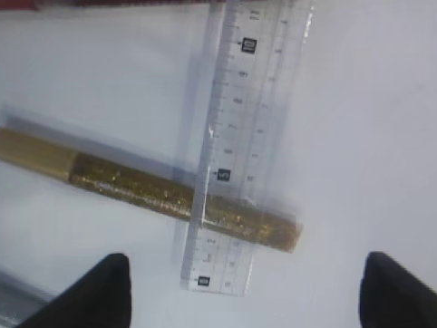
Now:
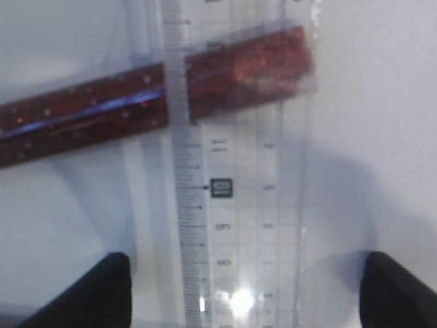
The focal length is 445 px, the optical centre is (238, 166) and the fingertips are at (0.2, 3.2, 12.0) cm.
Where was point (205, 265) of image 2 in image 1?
[225, 100]
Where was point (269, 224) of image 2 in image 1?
[273, 77]
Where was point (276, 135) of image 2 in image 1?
[289, 16]
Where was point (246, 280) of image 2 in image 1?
[249, 117]
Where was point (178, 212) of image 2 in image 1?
[215, 59]
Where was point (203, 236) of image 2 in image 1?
[229, 78]
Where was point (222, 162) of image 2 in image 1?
[253, 27]
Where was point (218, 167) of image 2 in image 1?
[250, 30]
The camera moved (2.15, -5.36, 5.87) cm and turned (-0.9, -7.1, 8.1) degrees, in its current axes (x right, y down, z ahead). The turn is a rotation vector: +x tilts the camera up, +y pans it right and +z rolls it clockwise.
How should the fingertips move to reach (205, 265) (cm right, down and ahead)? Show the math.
Same point in image 1: (225, 100)
Lens distortion: small
Without the rotation = (225, 100) rotated by (0.9, 7.1, -8.1) degrees = (270, 91)
Disparity in y = 91 - 265 = -174 px
Pixels from centre = 91 - 166 = -75 px
Depth = (focal length · move down - pixels from centre · move ahead) / disparity = (445 · (-5.36) - (-75) · 5.87) / (-174) = (-2385.2 - (-440.25)) / (-174) = -1944.95 / (-174) = 11.2 cm
Right of the camera = (x - centre x) · depth / focal length = (205 - 238) · 11.2 / 445 = -0.8 cm
Down from the camera = (y - centre y) · depth / focal length = (265 - 166) · 11.2 / 445 = 2.5 cm
From the fingertips = (right, down, depth) - fingertips = (-0.8, 2.5, 11.2) - (0.2, 3.2, 12.0) = (-1.0, -0.7, -0.8) cm
Between the fingers? yes
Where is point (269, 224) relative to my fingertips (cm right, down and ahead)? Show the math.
Same point in image 1: (273, 77)
Lens distortion: small
Without the rotation = (273, 77) rotated by (0.9, 7.1, -8.1) degrees = (316, 60)
Disparity in y = 60 - 224 = -164 px
Pixels from centre = 60 - 166 = -106 px
Depth = (focal length · move down - pixels from centre · move ahead) / disparity = (445 · (-5.36) - (-106) · 5.87) / (-164) = (-2385.2 - (-622.22)) / (-164) = -1762.98 / (-164) = 10.7 cm
Right of the camera = (x - centre x) · depth / focal length = (269 - 238) · 10.7 / 445 = 0.7 cm
Down from the camera = (y - centre y) · depth / focal length = (224 - 166) · 10.7 / 445 = 1.4 cm
From the fingertips = (right, down, depth) - fingertips = (0.7, 1.4, 10.7) - (0.2, 3.2, 12.0) = (0.5, -1.8, -1.3) cm
Between the fingers? no
